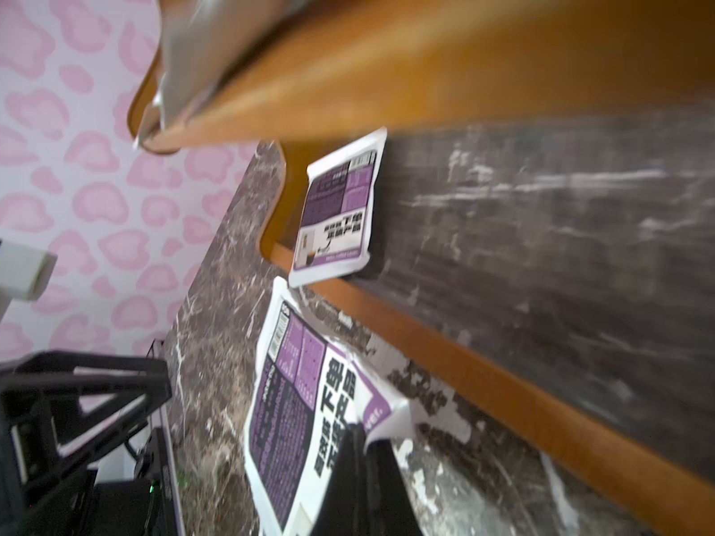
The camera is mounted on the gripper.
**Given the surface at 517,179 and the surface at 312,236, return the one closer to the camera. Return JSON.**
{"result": "surface at 517,179"}

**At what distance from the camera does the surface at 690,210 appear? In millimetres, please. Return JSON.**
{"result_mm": 125}

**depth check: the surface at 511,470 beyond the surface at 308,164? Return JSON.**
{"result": false}

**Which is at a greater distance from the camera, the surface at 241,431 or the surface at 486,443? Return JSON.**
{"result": "surface at 241,431"}

